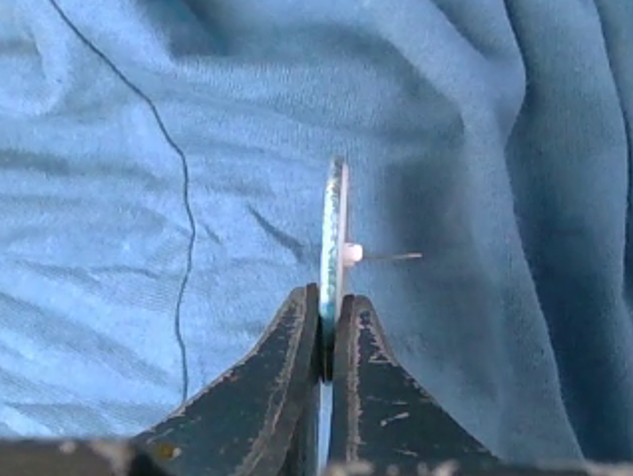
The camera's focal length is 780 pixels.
depth from camera for the point at x=363, y=353
In cm, please. Return JSON. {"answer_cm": 11.1}
More than 10 cm between the camera and the point at x=373, y=317? Return JSON. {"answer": true}
Check whether the point at x=148, y=349 lies at a greater depth than the point at x=584, y=86. Return JSON. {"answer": true}
Tell me the distance from the camera to the point at x=50, y=90. In cm, please. Return JSON. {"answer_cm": 18.0}
